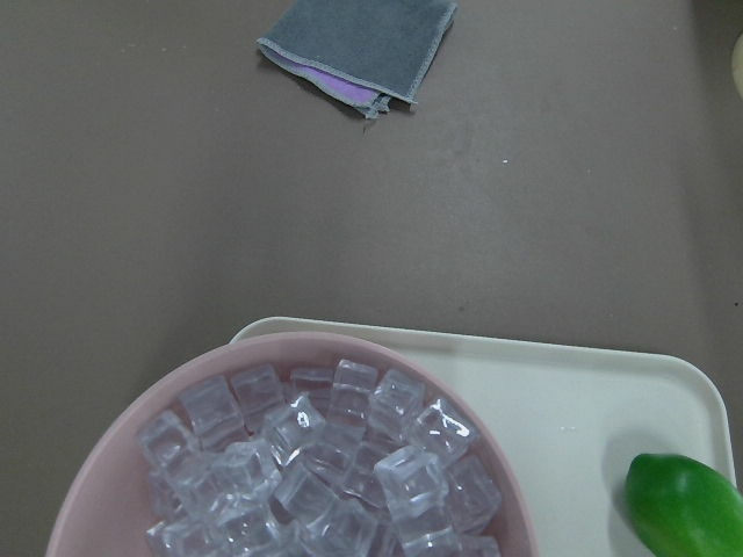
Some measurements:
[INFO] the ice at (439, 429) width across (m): 0.025
